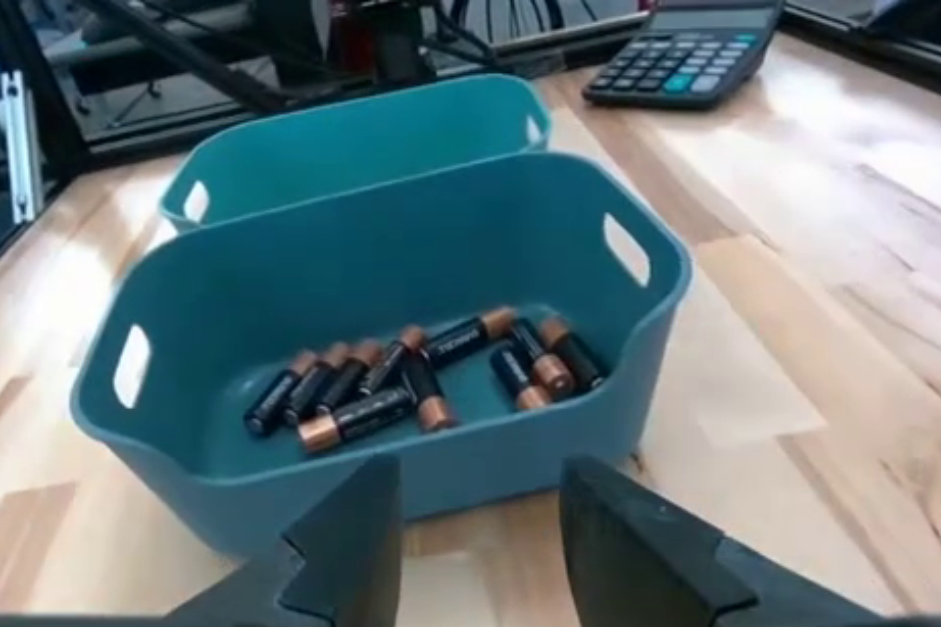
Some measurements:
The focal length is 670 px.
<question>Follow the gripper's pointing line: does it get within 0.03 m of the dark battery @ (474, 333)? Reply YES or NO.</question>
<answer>NO</answer>
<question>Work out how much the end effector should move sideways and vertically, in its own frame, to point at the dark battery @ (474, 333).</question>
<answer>1.8 cm to the right, then 3.6 cm down</answer>
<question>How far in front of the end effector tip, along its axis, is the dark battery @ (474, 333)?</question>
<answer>20.4 cm</answer>
